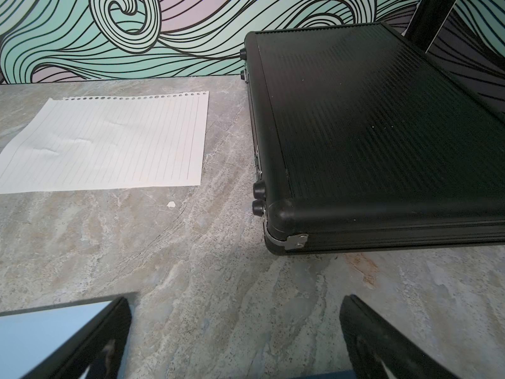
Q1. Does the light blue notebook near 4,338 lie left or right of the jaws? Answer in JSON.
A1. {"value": "left"}

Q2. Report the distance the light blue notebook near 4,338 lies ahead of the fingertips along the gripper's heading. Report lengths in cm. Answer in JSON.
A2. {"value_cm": 2.6}

